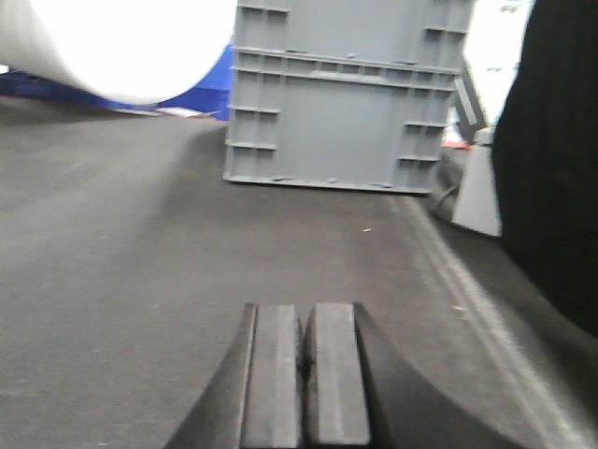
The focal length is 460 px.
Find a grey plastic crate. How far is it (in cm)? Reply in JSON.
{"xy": [316, 122], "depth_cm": 83.2}
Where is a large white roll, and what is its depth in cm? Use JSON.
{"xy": [135, 51], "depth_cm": 121.4}
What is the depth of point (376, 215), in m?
0.770
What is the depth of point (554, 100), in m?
0.417
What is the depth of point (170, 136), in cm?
114.5
